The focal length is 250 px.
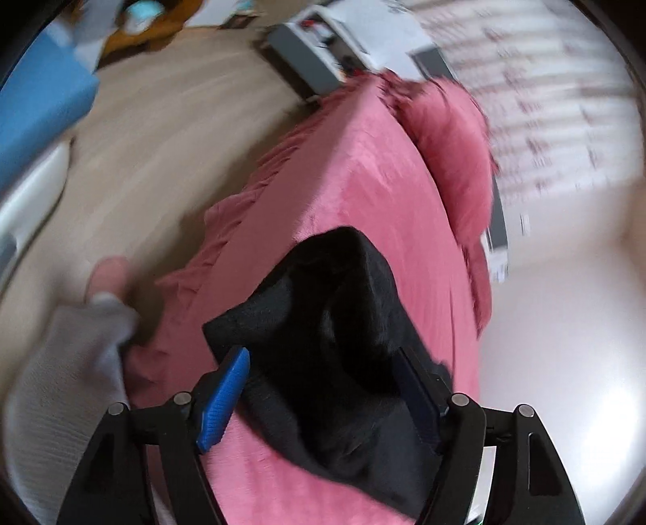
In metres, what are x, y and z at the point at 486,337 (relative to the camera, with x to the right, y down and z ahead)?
(1.717, 0.600, 2.091)

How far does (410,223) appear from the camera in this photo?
0.474 m

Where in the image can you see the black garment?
(343, 322)

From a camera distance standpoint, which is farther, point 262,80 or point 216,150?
point 262,80

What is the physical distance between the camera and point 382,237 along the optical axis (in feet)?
1.156

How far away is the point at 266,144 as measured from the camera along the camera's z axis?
0.885 m

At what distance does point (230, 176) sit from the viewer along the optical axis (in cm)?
72.4

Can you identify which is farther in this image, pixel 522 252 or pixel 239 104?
pixel 522 252

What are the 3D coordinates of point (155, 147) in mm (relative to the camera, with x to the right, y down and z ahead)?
(-473, -380, 514)

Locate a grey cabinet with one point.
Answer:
(306, 60)

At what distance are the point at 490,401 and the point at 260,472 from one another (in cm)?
242.1

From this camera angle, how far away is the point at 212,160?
2.218 feet

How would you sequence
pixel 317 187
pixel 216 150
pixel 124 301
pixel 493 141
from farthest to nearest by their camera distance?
pixel 493 141
pixel 216 150
pixel 124 301
pixel 317 187

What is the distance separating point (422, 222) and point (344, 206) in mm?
346

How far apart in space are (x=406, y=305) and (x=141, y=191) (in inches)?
26.01

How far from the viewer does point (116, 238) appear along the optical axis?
0.424 m

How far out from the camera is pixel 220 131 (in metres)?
0.709

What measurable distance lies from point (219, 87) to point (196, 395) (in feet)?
3.634

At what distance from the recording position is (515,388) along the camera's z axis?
1.565 m

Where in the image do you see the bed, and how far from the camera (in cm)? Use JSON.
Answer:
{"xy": [363, 182], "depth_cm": 35.1}
